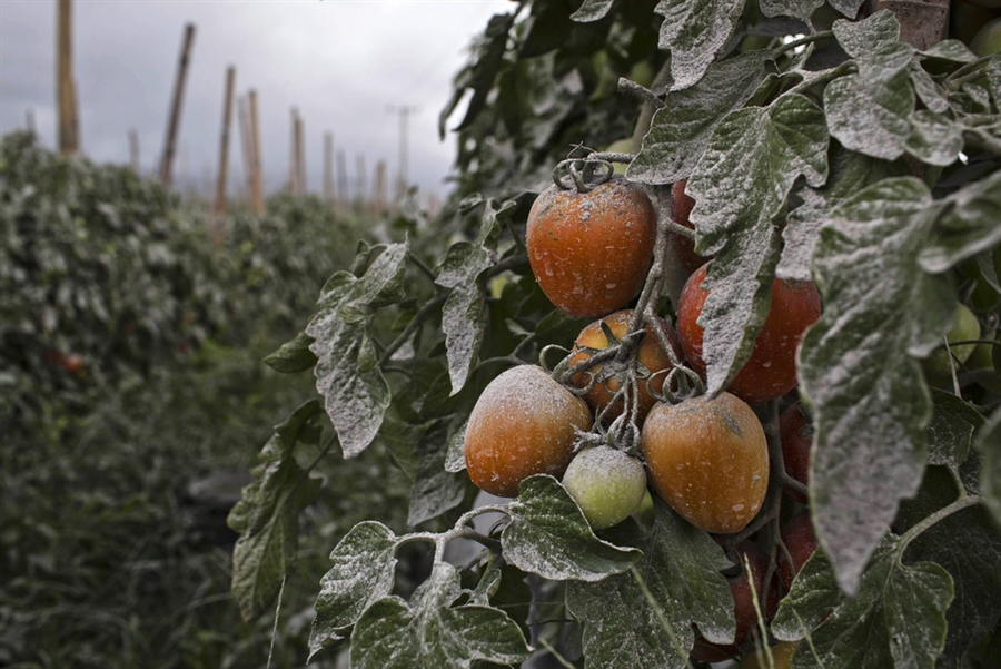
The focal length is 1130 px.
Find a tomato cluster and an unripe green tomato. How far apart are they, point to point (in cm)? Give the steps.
Tomato cluster: at (652, 400), depth ≈ 60.8 cm
Unripe green tomato: at (605, 484), depth ≈ 56.7 cm
Offset in the image plane ≈ 4.9 cm
Depth offset = 60.8 − 56.7 = 4.1 cm
Distance = √(offset in the image plane² + depth offset²) = √(4.9² + 4.1²) = 6.4 cm
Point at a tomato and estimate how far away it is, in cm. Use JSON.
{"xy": [767, 343], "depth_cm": 57.2}
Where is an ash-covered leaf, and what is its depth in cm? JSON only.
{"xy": [872, 364], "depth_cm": 45.8}
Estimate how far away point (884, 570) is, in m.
0.565
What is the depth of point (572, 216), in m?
0.626
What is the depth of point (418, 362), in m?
0.835
